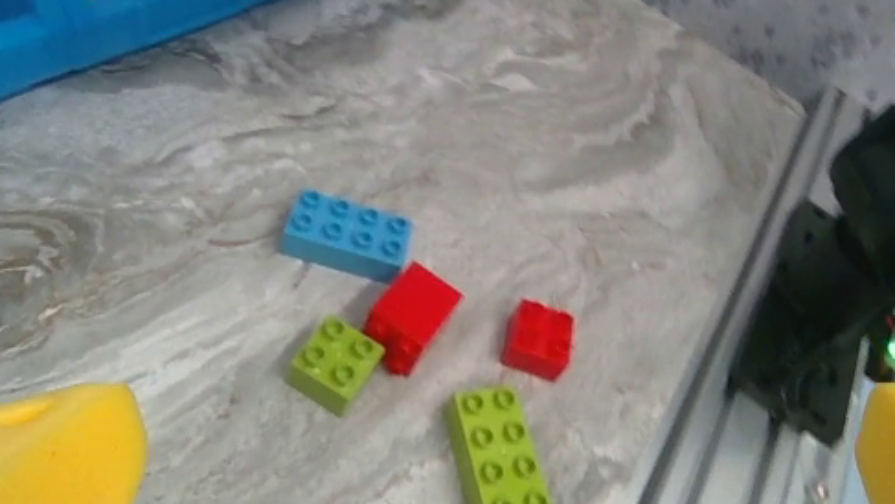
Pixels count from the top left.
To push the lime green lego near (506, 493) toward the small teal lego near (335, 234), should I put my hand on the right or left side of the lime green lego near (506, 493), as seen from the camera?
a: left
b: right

b

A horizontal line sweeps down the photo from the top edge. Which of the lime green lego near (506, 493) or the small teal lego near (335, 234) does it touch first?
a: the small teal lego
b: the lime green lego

a

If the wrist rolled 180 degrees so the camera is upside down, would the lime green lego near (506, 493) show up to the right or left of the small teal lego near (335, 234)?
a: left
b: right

a

